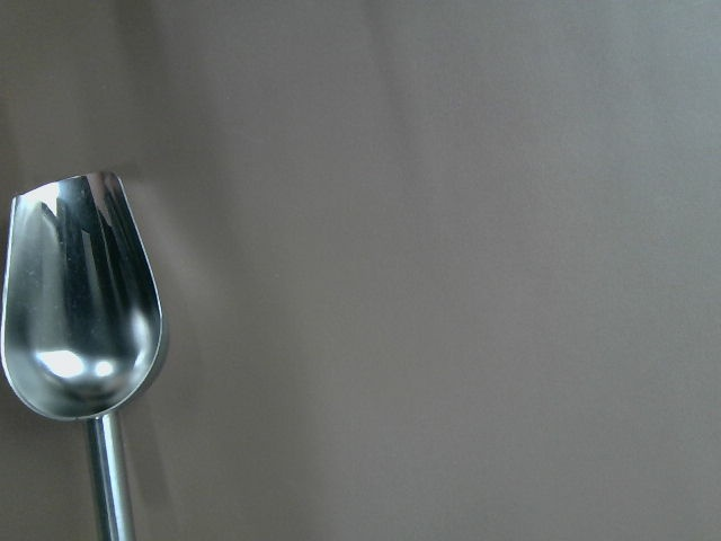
How much distance separates the camera from the surface at [670, 429]?
About 32.2 centimetres from the camera.
How much distance separates the camera from the surface at [682, 212]?
About 31.6 centimetres from the camera.
How much distance separates the camera from the surface at [608, 487]?
About 32.5 centimetres from the camera.
How much distance separates the camera from the surface at [649, 171]?
About 31.6 centimetres from the camera.
How much distance separates the camera from the surface at [587, 99]?
About 31.6 centimetres from the camera.
How much distance separates the camera from the surface at [162, 345]?
About 30.3 centimetres from the camera.
From the surface at [608, 487], how far is the surface at [682, 212]?
It comes to 17.6 centimetres.
Give me the depth of the surface at [355, 523].
33.4 centimetres from the camera.
